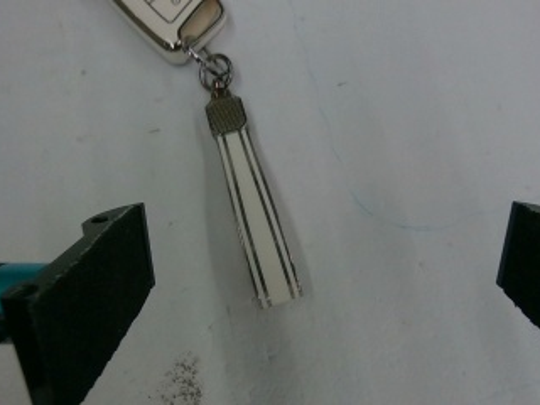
measured distance the spot at [108, 152] to the strap at [255, 216]: 7.0 cm.
measured distance the fob at [172, 26] to the spot at [193, 24]: 0.8 cm.
measured distance the spot at [220, 205] to the spot at [198, 316]: 4.6 cm.
measured distance the spot at [427, 277] to the spot at [59, 356]: 13.3 cm.
